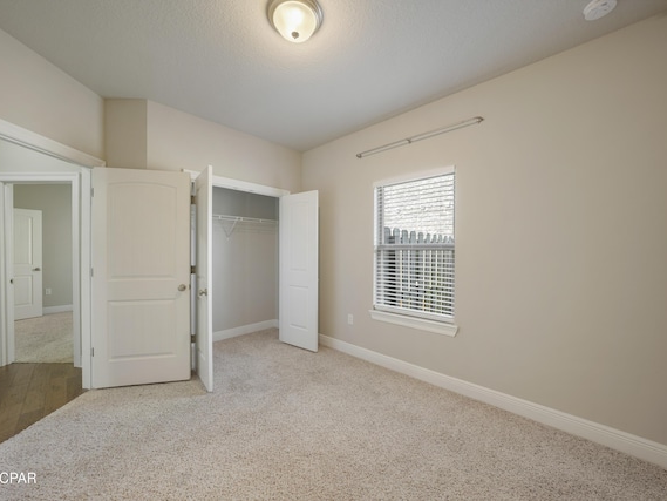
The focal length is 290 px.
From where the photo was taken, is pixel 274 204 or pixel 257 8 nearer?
pixel 257 8

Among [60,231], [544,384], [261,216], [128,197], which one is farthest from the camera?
[60,231]

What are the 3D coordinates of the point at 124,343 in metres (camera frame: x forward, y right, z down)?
(2.65, -1.95, 0.87)

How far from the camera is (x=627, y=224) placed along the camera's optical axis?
6.22 ft

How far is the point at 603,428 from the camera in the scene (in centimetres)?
198

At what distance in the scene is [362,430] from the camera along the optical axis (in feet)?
6.83

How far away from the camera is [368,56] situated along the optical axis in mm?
2170

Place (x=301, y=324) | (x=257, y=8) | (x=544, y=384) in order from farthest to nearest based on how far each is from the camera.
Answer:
(x=301, y=324) → (x=544, y=384) → (x=257, y=8)

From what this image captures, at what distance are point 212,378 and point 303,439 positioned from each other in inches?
46.4

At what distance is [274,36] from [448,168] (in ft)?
5.89

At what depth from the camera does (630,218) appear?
1889 mm

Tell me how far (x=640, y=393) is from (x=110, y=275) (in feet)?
13.5

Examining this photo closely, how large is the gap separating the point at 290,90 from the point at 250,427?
2.80 meters

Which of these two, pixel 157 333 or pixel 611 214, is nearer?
pixel 611 214

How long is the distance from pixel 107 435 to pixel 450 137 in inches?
142

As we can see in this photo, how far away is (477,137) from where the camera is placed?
8.36 feet

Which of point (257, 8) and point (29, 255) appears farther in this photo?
point (29, 255)

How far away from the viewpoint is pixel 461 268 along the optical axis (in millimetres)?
2661

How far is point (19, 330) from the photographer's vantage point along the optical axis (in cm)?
443

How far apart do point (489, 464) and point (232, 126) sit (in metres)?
3.83

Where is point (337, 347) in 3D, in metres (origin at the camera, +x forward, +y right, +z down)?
(3.76, 0.04, 1.27)

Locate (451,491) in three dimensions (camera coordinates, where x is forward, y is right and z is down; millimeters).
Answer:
(1562, 632, 1288)

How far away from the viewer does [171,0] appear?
5.45 feet
